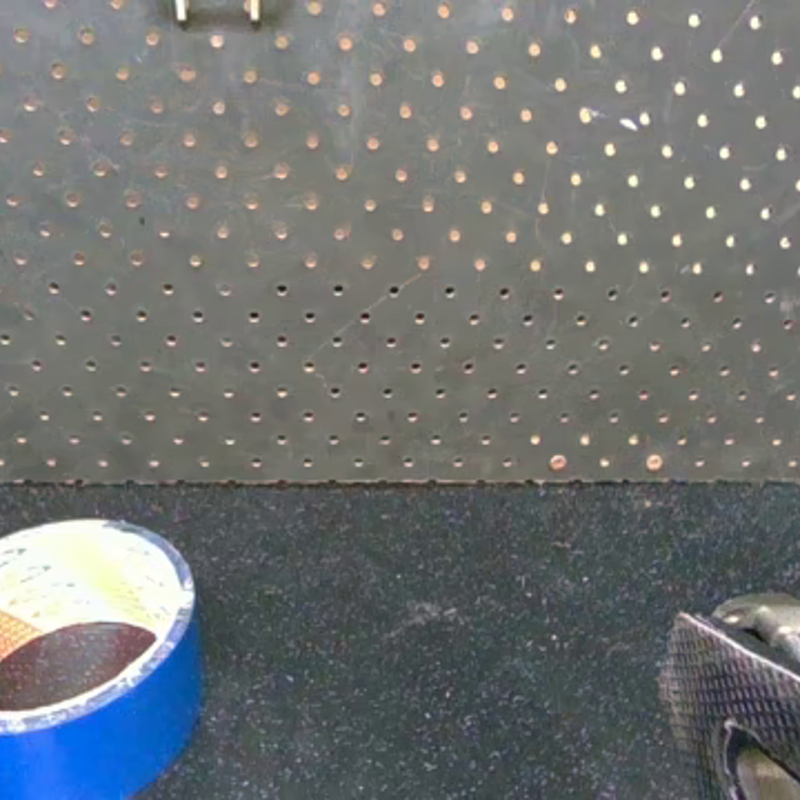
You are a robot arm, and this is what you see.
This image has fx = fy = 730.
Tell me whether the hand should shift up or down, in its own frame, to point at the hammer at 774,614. down
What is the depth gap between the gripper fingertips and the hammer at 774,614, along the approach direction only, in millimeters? 144
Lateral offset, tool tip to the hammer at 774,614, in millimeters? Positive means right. 174
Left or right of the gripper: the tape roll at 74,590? left
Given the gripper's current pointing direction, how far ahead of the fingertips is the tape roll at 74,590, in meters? 0.14
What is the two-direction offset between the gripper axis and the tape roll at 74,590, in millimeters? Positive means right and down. (-102, 123)
